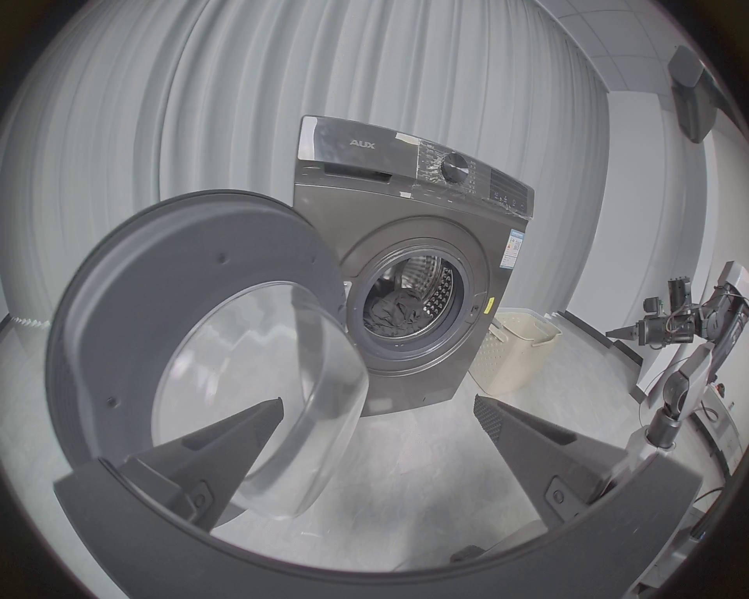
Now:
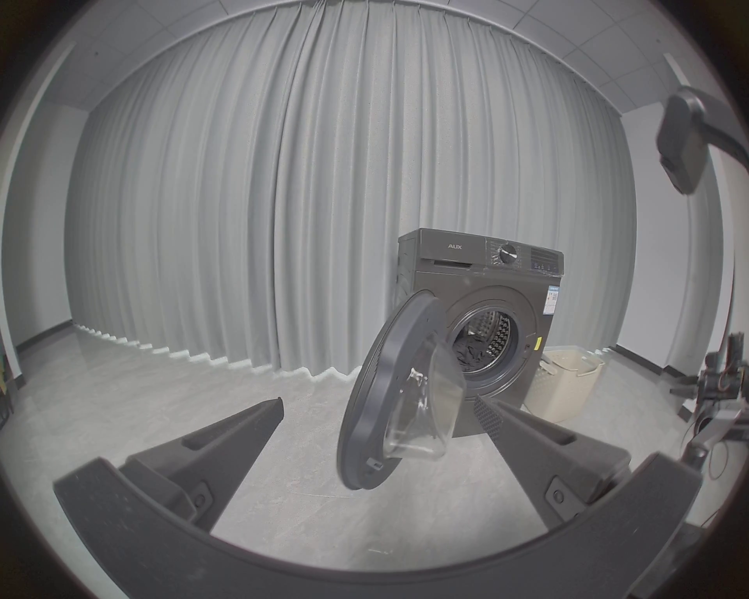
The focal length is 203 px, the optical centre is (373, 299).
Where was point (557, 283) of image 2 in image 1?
[522, 228]
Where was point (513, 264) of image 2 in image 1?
[462, 186]
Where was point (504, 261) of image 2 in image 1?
[448, 178]
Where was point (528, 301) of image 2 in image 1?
[481, 247]
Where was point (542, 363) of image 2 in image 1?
[491, 327]
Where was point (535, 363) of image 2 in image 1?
[483, 329]
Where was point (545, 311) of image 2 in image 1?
[503, 264]
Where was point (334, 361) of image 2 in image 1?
[247, 321]
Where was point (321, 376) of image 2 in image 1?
[233, 340]
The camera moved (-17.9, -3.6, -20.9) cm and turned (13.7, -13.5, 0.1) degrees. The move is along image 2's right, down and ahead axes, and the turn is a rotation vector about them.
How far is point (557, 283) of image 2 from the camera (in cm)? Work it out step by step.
Match in image 1: (522, 228)
Lens distortion: too large to triangulate
Depth by eye ~ 59.6 cm
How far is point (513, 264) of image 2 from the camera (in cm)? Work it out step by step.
Match in image 1: (462, 186)
Lens distortion: too large to triangulate
Depth by eye ~ 57.0 cm
